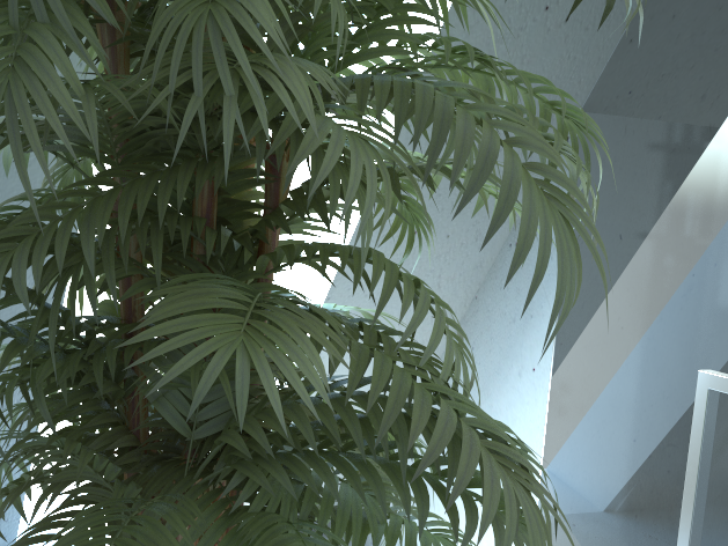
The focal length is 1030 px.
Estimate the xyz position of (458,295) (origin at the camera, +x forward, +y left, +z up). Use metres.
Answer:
(2.80, -0.25, -0.06)

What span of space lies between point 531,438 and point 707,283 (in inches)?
26.4

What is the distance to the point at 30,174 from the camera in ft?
6.83

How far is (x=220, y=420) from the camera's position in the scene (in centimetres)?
110

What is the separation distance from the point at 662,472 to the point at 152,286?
144cm

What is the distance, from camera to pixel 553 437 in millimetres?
2492

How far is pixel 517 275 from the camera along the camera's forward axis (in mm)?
2648

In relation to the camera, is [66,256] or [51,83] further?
[66,256]

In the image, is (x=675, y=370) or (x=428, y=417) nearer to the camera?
(x=428, y=417)

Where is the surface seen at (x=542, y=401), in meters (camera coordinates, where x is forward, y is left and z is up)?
(2.54, -0.43, -0.32)

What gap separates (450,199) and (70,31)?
1780 mm

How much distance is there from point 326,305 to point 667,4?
1.23 metres

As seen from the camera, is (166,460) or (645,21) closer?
(166,460)

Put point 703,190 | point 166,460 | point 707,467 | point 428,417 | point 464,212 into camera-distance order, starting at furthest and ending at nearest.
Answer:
1. point 464,212
2. point 703,190
3. point 707,467
4. point 166,460
5. point 428,417

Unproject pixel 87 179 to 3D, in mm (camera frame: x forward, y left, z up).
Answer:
(1045, 285, 96)

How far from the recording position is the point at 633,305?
227 centimetres

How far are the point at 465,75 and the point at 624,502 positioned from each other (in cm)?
130

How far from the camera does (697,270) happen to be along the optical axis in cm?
212

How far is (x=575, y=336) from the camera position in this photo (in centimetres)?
244

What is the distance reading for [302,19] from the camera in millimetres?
1127

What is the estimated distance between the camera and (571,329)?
8.05 ft

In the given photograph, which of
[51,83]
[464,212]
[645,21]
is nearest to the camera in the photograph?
[51,83]

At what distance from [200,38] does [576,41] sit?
1.69 m
